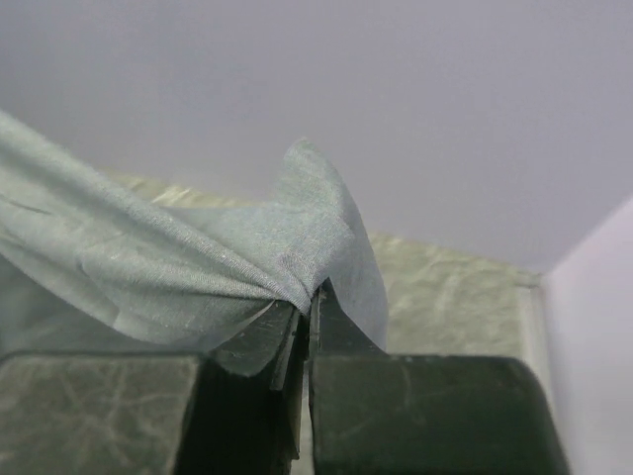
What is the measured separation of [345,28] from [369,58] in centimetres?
4.8

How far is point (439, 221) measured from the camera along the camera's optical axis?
0.702m

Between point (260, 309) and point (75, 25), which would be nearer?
point (260, 309)

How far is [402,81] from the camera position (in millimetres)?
510

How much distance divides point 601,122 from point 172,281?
0.571 meters

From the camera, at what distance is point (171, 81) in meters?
0.587

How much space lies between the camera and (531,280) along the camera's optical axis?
0.739 m

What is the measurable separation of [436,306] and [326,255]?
1.936 ft

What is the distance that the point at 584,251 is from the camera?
65.3cm

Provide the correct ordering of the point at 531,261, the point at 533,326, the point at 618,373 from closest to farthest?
1. the point at 618,373
2. the point at 533,326
3. the point at 531,261

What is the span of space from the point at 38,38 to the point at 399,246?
2.219ft

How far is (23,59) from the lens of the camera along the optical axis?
615mm

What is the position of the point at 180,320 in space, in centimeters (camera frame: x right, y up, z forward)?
(-5.1, -3.0, 13.7)

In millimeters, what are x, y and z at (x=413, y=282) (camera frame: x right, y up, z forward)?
(161, -84, 703)

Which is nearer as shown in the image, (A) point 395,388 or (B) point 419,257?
(A) point 395,388

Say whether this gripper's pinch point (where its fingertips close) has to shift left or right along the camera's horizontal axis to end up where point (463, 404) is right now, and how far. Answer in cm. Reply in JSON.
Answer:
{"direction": "right", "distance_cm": 1.6}

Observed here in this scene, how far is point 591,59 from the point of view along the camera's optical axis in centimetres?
44.1

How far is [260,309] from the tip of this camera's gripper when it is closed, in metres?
0.030

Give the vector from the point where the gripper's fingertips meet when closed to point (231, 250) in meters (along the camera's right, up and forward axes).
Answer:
(-0.027, 0.013, -0.014)

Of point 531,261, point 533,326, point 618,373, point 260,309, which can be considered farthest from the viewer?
point 531,261

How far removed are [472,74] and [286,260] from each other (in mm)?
459

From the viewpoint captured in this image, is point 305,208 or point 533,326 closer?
point 305,208

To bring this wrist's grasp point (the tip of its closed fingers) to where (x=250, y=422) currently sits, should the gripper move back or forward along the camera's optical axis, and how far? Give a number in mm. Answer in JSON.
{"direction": "back", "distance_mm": 96}

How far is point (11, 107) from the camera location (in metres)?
0.705

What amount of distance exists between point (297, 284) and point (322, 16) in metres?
0.442

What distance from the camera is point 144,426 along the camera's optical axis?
3.0cm

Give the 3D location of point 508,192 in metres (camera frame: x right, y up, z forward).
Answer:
(0.294, 0.069, 0.617)
